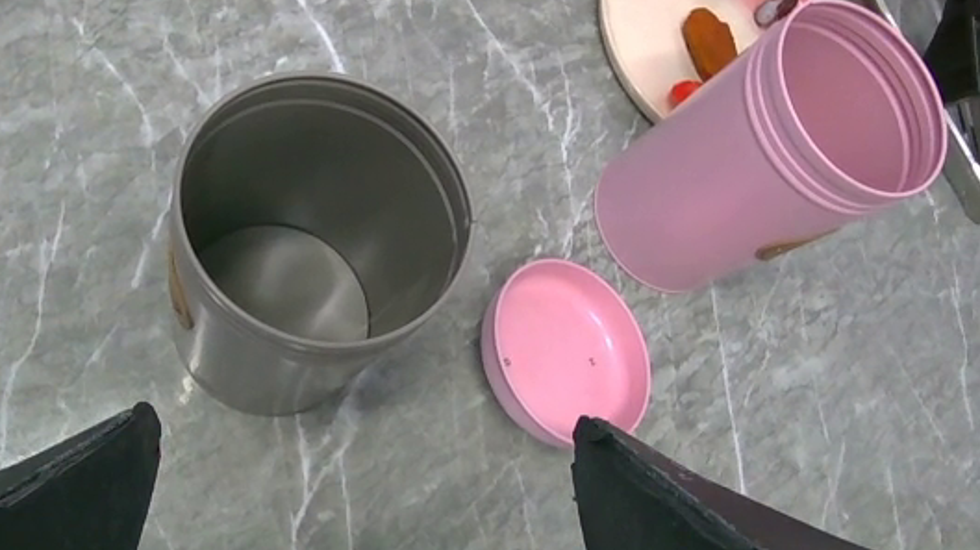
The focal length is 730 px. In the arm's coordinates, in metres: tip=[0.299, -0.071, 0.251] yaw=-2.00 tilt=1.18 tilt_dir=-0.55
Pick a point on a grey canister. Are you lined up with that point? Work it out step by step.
Grey canister: at (323, 219)
Going straight down, the gripper lands at: (249, 502)
Error right in the picture ≈ 0.024 m
Error up in the picture ≈ 0.142 m
Picture right, in the arm's axes = (cos(yaw), sin(yaw)) = (cos(-2.00), sin(-2.00)) = (-0.416, -0.909)
Picture up, in the arm's axes = (-sin(yaw), cos(yaw)) = (0.909, -0.416)
Move = error right × picture right + error up × picture up = 0.024 × (-0.416, -0.909) + 0.142 × (0.909, -0.416) = (0.119, -0.081) m
Goal = tip + move = (0.299, -0.071) + (0.119, -0.081) = (0.418, -0.152) m
Distance to move = √(0.119² + (-0.081)²) = 0.144 m
Lined up (within 0.02 m)? 0.144 ≥ 0.02, so no
